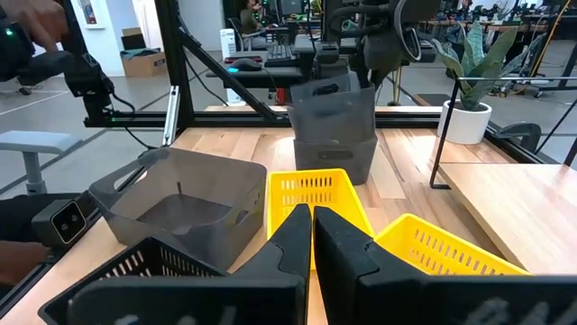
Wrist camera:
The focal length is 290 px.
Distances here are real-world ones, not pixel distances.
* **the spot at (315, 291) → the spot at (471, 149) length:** 49 centimetres
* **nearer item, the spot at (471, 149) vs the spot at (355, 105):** The spot at (355, 105)
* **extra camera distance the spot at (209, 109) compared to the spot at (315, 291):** 52 centimetres
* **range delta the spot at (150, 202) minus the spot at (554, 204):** 9 centimetres
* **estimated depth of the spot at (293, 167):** 57 centimetres
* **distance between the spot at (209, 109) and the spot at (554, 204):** 76 centimetres
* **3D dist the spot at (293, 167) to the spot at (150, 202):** 26 centimetres
